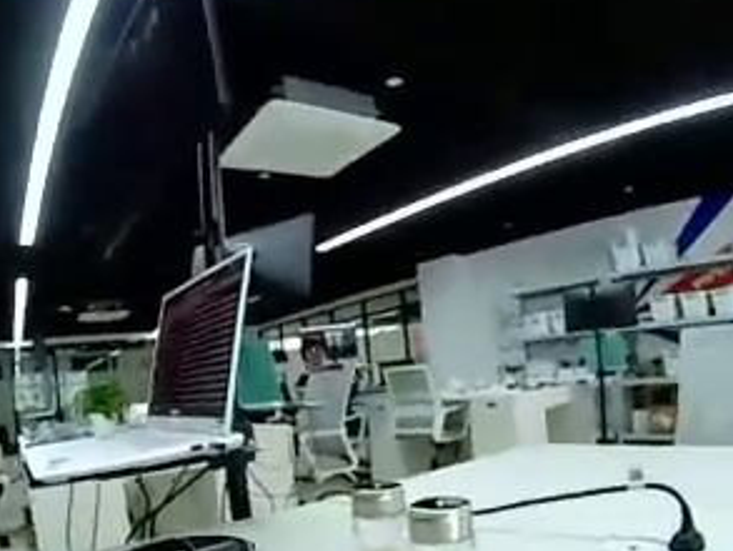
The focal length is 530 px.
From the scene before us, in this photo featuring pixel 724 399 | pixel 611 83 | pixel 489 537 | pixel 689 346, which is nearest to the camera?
pixel 489 537

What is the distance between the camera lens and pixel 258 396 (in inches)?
76.03

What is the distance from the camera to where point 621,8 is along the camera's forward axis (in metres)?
2.619

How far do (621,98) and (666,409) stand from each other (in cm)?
283.4

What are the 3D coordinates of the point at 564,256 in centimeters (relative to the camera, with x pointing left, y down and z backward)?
(-216.5, -28.4, -556.4)

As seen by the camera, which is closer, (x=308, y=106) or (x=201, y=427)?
(x=201, y=427)

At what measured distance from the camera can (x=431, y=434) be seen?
354.5 centimetres

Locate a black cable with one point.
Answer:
[686,539]

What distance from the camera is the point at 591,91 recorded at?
3518 mm

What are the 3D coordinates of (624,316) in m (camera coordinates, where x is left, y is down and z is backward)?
(-1.923, 0.219, -3.619)

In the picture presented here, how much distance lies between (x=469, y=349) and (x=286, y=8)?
4268mm

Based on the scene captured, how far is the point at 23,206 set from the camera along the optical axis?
3.713m

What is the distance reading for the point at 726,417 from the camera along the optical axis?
1.068 m

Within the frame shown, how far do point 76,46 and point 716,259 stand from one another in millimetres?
5174

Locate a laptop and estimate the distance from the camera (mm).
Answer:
[173, 366], 800 mm

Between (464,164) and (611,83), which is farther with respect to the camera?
(464,164)

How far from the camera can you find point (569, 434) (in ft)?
12.105

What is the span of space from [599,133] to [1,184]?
15.126 ft

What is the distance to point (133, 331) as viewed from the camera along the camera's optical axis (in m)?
5.451
